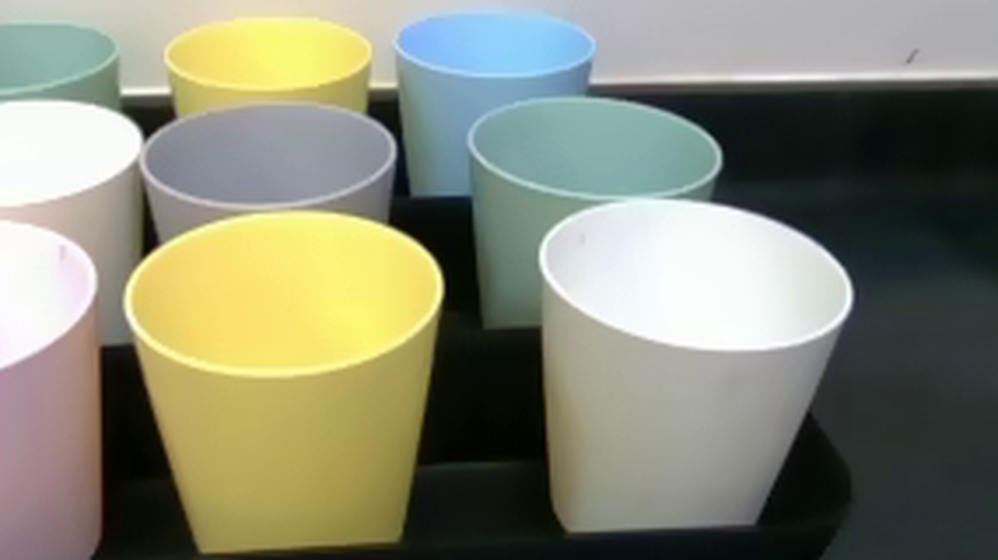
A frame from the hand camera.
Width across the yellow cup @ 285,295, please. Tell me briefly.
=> Roughly 6.2 cm.
